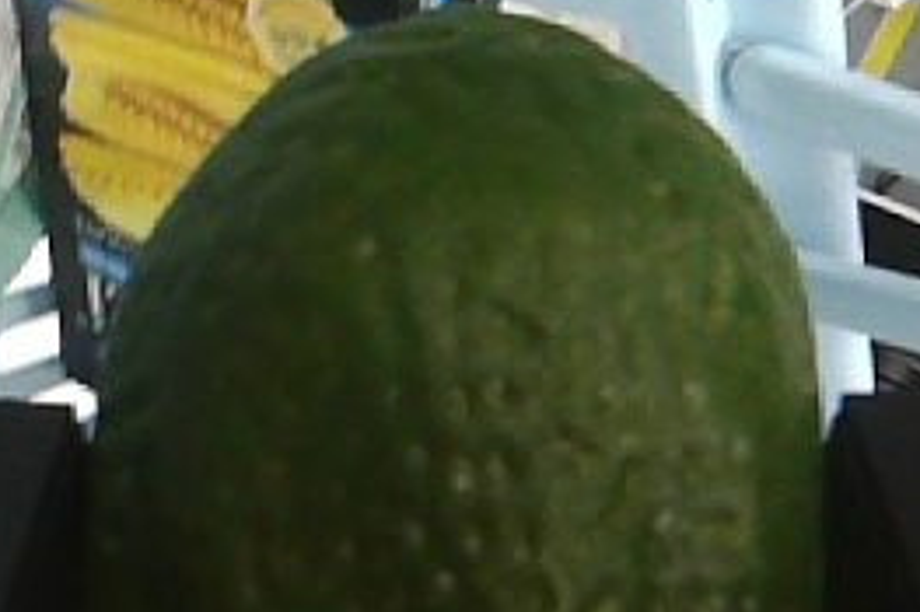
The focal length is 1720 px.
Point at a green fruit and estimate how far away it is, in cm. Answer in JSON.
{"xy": [453, 550], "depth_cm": 9.4}
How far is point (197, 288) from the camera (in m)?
0.108
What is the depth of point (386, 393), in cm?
9.8
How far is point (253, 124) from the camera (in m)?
0.120
